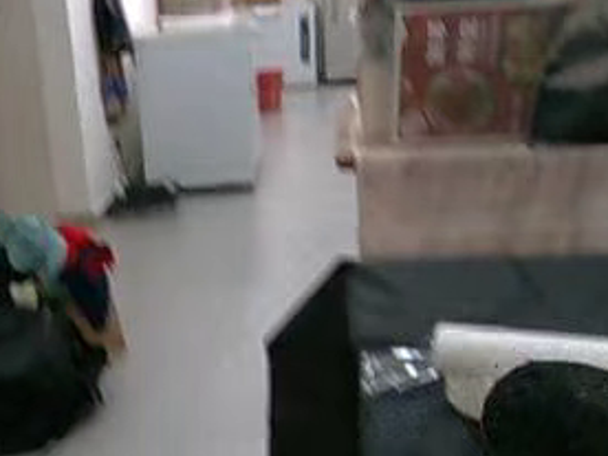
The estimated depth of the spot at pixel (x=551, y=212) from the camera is 119.5 cm.
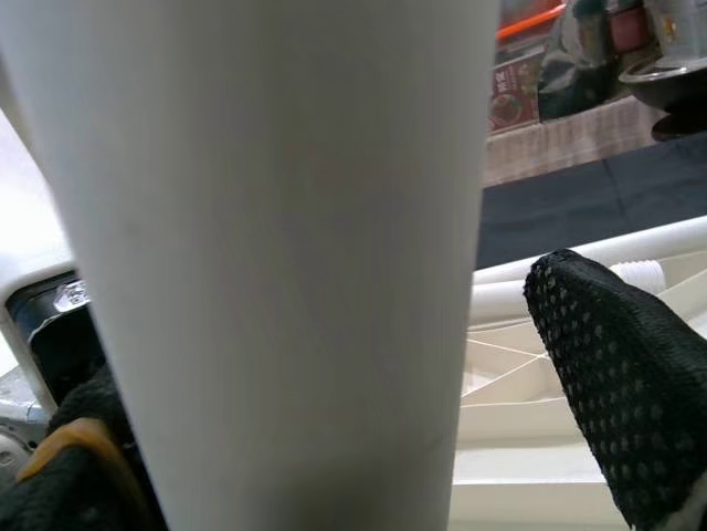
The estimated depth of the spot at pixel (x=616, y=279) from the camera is 7.8 cm.
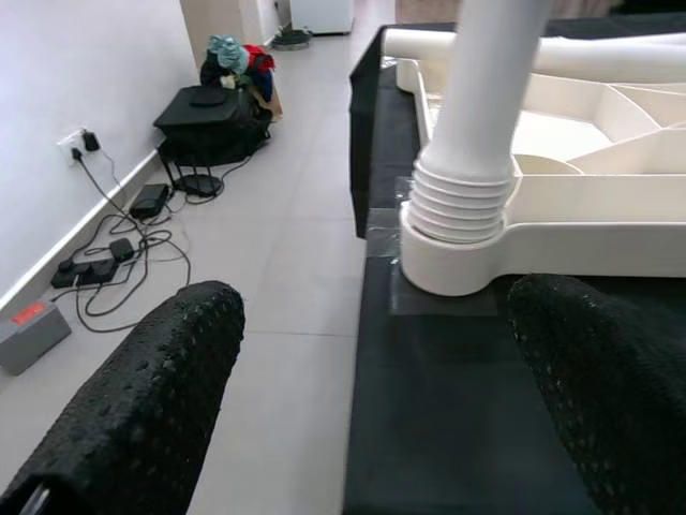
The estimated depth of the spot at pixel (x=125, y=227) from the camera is 154.6 cm.
